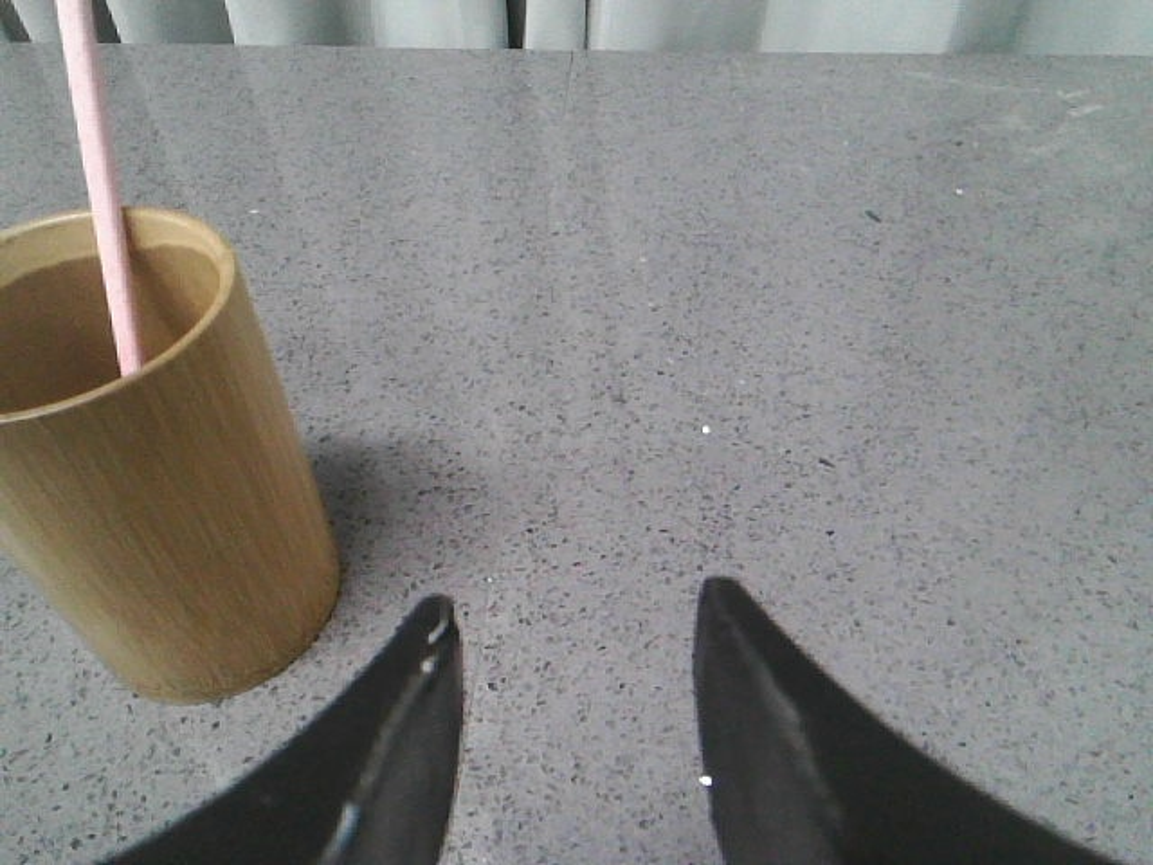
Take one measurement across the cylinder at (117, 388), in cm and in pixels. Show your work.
True span ≈ 14.8 cm
Endpoints: (61, 214), (217, 699)
Apparent span = √((217 − 61)² + (699 − 214)²) = 509 px
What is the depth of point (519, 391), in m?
0.37
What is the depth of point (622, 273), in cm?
42.7
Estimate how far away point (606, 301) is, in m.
0.41
